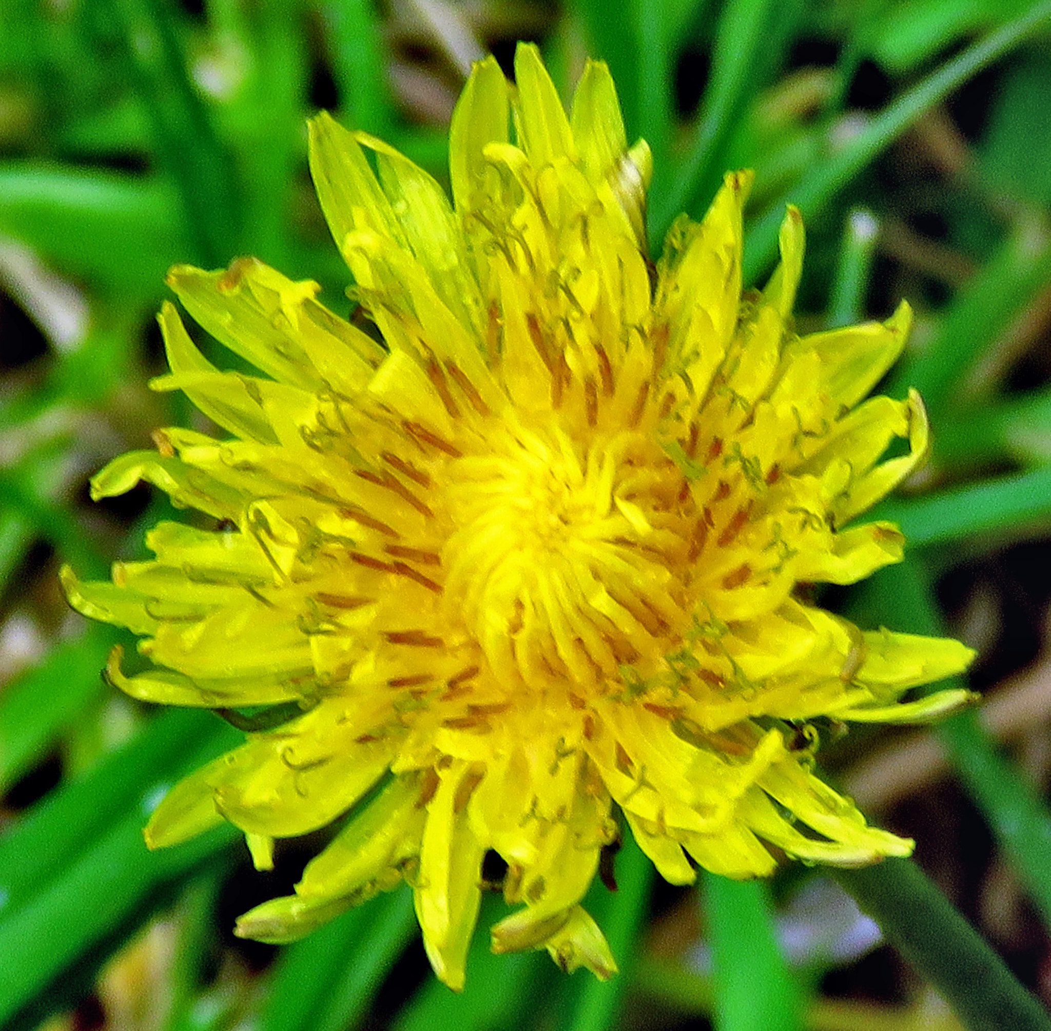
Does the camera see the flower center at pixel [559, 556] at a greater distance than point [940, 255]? no
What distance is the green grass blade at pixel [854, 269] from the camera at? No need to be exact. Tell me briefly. Around 0.08 m.
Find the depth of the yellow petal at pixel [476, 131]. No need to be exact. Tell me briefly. Somewhere near 0.07 m.
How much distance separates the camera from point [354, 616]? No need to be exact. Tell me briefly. 0.07 m, roughly.
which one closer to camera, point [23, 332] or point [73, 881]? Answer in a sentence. Point [73, 881] is nearer.
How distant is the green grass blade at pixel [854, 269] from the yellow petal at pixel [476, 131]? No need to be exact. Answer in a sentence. It's about 0.02 m.
